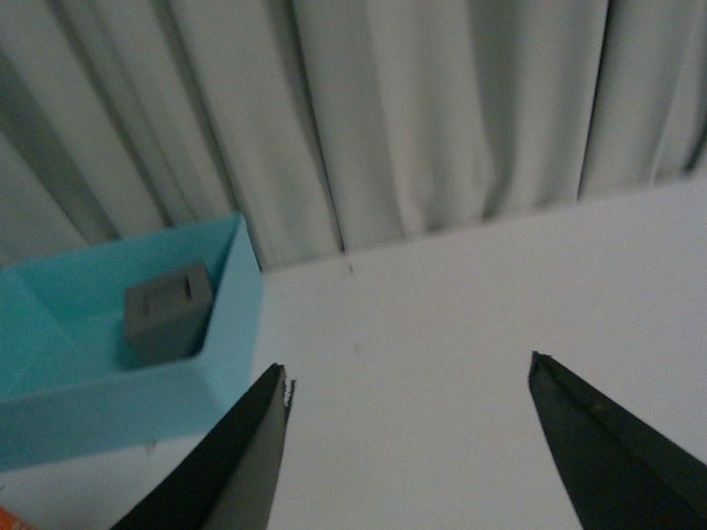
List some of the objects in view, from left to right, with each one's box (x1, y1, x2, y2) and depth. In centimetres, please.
- gray curtain: [0, 0, 707, 267]; 48.5 cm
- dark gray block: [124, 263, 213, 364]; 42.3 cm

